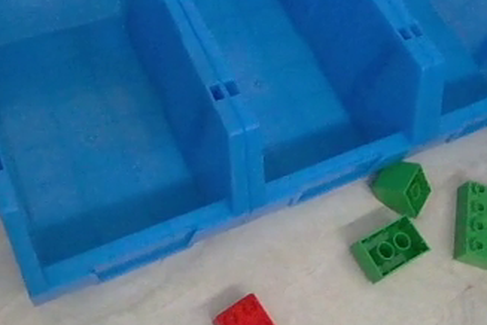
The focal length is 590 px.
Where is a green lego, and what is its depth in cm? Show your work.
Location: (401, 185)
Edge pixels: (380, 171), (426, 199)
Size in pixels = √((426 − 380)² + (199 − 171)²) = 54 px
Physical size ≈ 4.2 cm
Distance from the camera = focal length × physical size ÷ size in pixels = 590 × 4.2 ÷ 54 = 45.9 cm
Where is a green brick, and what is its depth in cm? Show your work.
Location: (395, 245)
Edge pixels: (378, 231), (399, 265)
Size in pixels = √((399 − 378)² + (265 − 231)²) = 40 px
Physical size ≈ 3.0 cm
Distance from the camera = focal length × physical size ÷ size in pixels = 590 × 3.0 ÷ 40 = 44.2 cm
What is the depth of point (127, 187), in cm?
45.2
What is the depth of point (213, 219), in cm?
39.5
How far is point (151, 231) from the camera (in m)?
0.39
